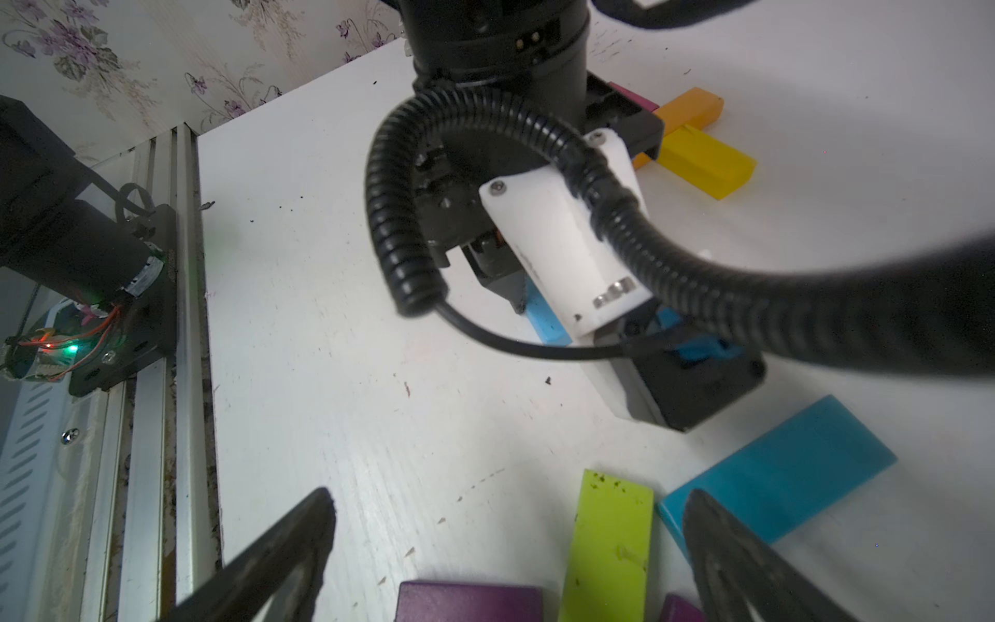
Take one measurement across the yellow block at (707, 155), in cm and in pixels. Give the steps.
Real span ≈ 3.7 cm
Edges: (692, 184), (716, 139)
Span in the image = √((716 - 692)² + (184 - 139)²) = 51 px
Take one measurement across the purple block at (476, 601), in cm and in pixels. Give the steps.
Real span ≈ 5.9 cm
Edges: (398, 601), (541, 601)
Span in the image = 541 - 398 = 143 px
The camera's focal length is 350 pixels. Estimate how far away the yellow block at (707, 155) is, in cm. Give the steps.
Distance = focal length · real span / span in the image = 350 · 3.7 / 51 = 25.4 cm
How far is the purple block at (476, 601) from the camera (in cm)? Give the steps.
Distance = focal length · real span / span in the image = 350 · 5.9 / 143 = 14.4 cm
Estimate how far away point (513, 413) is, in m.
0.19
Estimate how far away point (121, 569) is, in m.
0.19
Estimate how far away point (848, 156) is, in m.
0.24
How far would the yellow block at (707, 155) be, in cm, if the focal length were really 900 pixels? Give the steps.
Distance = focal length · real span / span in the image = 900 · 3.7 / 51 = 65.3 cm
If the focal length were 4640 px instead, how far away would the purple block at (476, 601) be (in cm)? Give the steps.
Distance = focal length · real span / span in the image = 4640 · 5.9 / 143 = 191.4 cm
